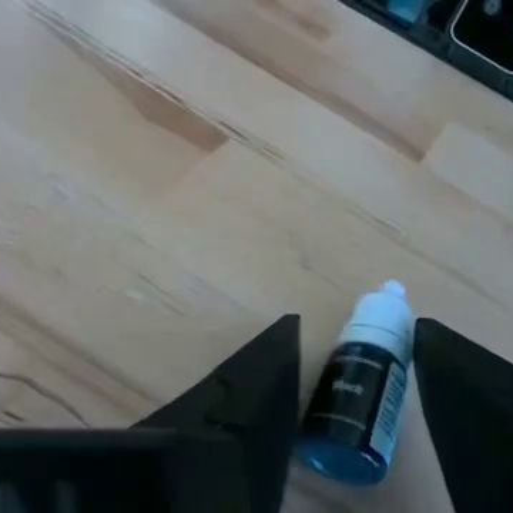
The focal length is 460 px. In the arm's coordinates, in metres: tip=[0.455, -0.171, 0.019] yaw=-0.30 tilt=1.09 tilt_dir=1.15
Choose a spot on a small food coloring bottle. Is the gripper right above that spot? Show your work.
Small food coloring bottle: at (355, 392)
Going straight down, the gripper lands at: (366, 340)
Error right in the image: about -0.007 m
Error up in the image: about -0.019 m
Image right, in the arm's axes = (cos(yaw), sin(yaw)) = (cos(-0.30), sin(-0.30)) = (0.955, -0.296)
Image up, in the arm's axes = (-sin(yaw), cos(yaw)) = (0.296, 0.955)
Move = error right * image right + error up * image up = -0.007 * (0.955, -0.296) + (-0.019) * (0.296, 0.955) = (-0.012, -0.016) m
New position = tip + move = (0.455, -0.171) + (-0.012, -0.016) = (0.443, -0.187) m
Length of the move = sqrt((-0.012)^2 + (-0.016)^2) = 0.02000 m
Lined up (within 0.02 m)? 0.02000 >= 0.02, so no
